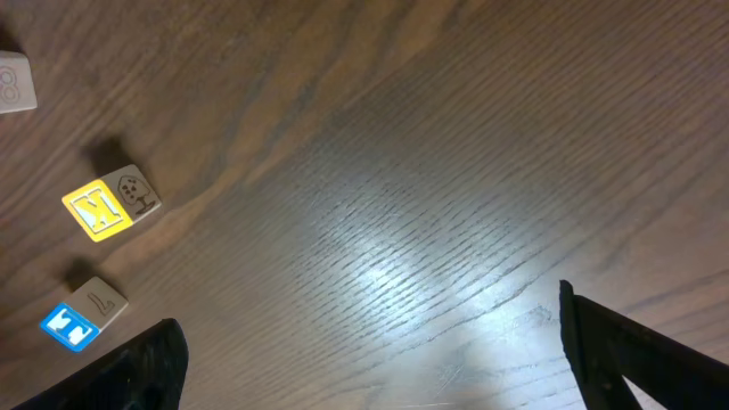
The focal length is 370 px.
The position of the wooden cube at <18, 92>, relative to the yellow cube at <92, 204> in the camera's left/right, up/down and forward/back directions, is 4.1 centimeters to the left, 6.2 centimeters up and 0.0 centimeters forward.
Sliding the yellow cube at <92, 204> over to the blue-faced cube at <82, 317> would move it in the image in this vertical direction: down.
To reach the horizontal middle of the picture, the blue-faced cube at <82, 317> must slide right.
